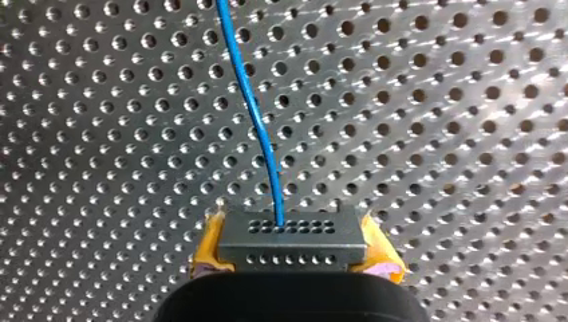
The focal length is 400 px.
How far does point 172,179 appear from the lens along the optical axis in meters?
0.285

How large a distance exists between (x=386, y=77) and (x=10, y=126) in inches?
10.38

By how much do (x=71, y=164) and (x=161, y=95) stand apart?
9.5cm

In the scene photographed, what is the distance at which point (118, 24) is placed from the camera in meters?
0.248

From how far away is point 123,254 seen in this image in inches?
12.79

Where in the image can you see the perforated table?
(454, 101)

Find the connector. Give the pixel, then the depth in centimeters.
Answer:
(288, 235), 11.0 centimeters

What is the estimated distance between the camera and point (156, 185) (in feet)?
0.965

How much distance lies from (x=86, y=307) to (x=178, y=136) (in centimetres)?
19.1

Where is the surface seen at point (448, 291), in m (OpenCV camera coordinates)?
(0.114, 0.084, 0.285)

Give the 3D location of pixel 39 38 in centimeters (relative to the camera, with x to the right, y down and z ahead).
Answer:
(-15.8, -8.6, 26.0)

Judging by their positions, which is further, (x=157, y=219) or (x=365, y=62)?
(x=157, y=219)

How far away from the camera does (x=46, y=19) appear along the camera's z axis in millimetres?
255

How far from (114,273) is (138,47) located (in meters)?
0.183

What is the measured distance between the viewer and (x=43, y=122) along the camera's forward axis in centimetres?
28.6

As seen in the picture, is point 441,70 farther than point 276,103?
No

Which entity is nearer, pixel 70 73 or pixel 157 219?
pixel 70 73

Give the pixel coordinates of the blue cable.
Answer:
(259, 121)

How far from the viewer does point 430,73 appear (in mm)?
230

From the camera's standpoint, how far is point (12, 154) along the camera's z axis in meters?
0.300
